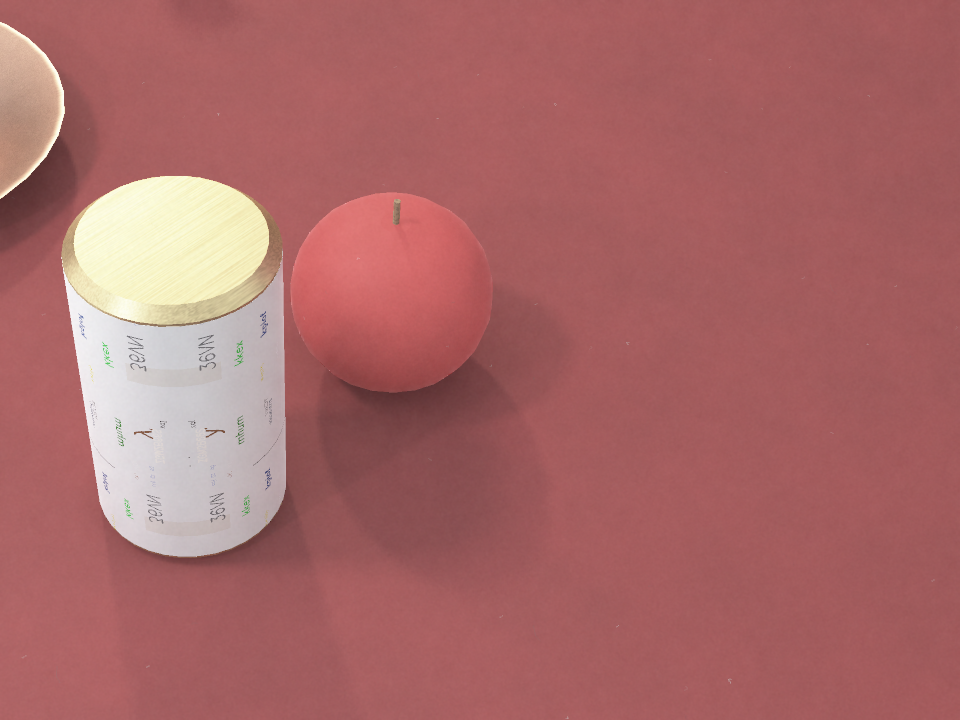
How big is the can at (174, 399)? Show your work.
True span ≈ 13.2 cm
Edge pixels: (170, 176), (177, 557)
Span in the image = sqrt((177 - 170)^2 + (557 - 176)^2) = 381 px
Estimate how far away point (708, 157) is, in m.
0.706
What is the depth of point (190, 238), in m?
0.461
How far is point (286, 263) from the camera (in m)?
0.634
